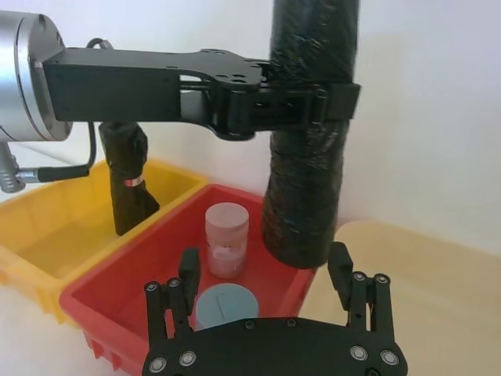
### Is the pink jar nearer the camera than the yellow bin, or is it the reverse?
The pink jar.

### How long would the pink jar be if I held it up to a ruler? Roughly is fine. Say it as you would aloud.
Nine centimetres.

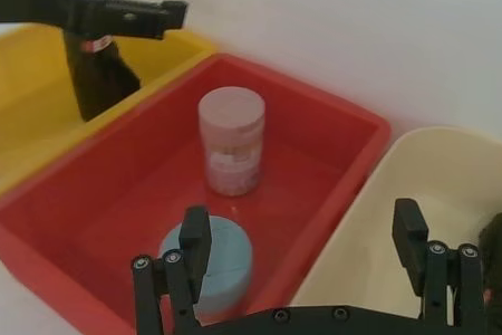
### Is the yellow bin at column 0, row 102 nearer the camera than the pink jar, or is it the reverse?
The pink jar.

